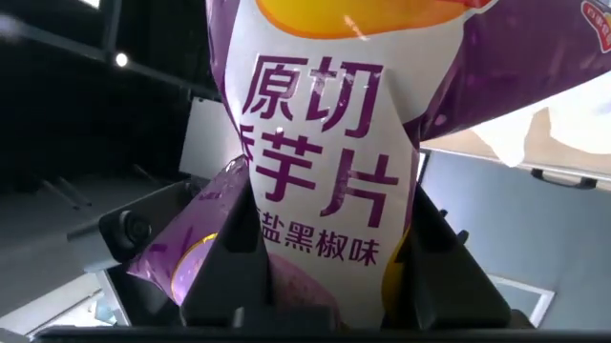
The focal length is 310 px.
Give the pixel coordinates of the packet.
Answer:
[315, 143]

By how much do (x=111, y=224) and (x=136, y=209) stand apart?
0.051ft

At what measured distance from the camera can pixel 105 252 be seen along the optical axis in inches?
6.00

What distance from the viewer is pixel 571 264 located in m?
1.447

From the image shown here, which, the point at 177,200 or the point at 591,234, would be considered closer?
the point at 177,200

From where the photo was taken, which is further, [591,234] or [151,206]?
[591,234]

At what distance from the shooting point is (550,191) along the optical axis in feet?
5.536

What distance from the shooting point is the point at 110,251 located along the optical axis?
0.151 m

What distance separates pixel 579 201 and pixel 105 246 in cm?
199.2

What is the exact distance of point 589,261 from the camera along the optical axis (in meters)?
1.374

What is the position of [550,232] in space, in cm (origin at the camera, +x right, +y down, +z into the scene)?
(130.1, 31.9, 161.1)

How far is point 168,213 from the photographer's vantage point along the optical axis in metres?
0.192

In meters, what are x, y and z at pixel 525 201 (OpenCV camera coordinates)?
(1.304, 0.177, 1.798)

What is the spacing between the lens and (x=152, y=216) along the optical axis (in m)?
0.178

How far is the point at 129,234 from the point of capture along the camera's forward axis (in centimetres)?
15.8

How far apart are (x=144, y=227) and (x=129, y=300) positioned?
0.162 feet

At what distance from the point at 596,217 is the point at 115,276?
190.1cm
